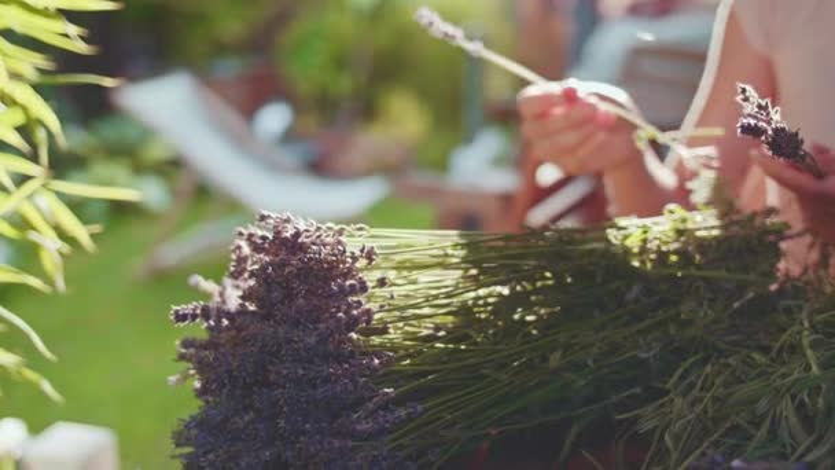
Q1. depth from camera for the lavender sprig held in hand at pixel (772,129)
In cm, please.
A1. 106.2

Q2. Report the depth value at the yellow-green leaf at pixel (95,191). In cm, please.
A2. 114.5

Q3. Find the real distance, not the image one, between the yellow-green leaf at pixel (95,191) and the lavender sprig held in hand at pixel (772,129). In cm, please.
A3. 45.9

